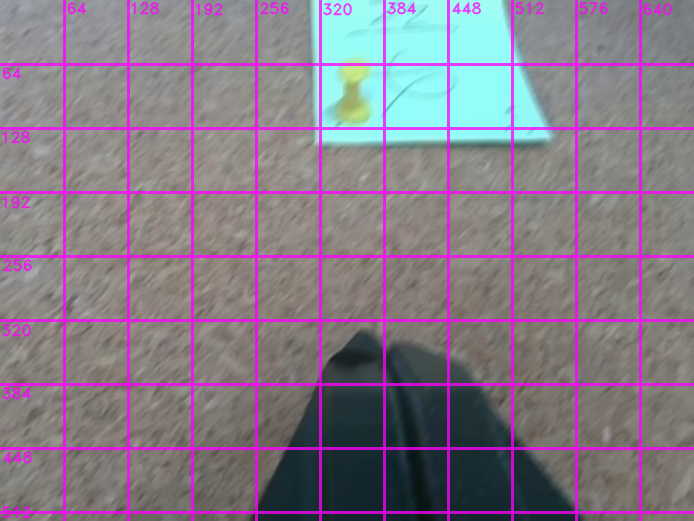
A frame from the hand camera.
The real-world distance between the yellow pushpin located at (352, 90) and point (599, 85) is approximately 66 mm.
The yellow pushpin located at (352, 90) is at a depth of 155 mm.
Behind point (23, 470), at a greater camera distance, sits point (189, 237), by 34 mm.
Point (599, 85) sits 176 mm from the camera.
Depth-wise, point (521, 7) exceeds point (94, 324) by 91 mm.
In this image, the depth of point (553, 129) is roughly 161 mm.
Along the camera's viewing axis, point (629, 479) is 100 mm out.
